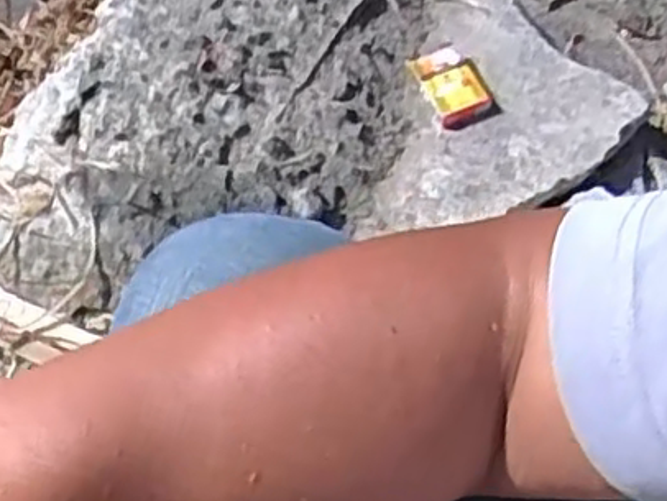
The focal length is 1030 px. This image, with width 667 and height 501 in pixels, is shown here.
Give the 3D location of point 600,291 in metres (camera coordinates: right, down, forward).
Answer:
(0.086, 0.014, 0.339)

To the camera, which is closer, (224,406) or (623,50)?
(224,406)

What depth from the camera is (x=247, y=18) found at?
101.9 cm

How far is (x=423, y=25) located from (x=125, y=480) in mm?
842

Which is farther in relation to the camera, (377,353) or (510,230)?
(510,230)

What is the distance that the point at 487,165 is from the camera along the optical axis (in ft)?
3.252

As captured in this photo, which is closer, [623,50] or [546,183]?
[546,183]

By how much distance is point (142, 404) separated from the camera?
1.079 ft

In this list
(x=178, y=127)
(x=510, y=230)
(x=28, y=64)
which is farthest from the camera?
(x=28, y=64)

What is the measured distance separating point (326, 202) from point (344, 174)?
40mm

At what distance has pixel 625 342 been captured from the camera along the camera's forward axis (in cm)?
32.7

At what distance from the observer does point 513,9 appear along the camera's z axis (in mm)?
1140

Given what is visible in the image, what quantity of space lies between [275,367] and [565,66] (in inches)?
31.52

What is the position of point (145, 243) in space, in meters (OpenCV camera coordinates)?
(-0.161, -0.006, 0.871)

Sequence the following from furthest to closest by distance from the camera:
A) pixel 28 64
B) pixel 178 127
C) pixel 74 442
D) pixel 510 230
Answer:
1. pixel 28 64
2. pixel 178 127
3. pixel 510 230
4. pixel 74 442

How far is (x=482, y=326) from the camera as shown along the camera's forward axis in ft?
1.133

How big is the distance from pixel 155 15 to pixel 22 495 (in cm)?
75.0

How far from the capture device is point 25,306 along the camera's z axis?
0.821 m

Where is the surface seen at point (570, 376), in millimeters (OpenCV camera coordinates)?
(76, 41, 333)

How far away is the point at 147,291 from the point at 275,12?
2.077 feet

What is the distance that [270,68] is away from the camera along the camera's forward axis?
1002mm

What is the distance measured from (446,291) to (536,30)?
84.1 cm

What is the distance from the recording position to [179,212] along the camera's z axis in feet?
2.950
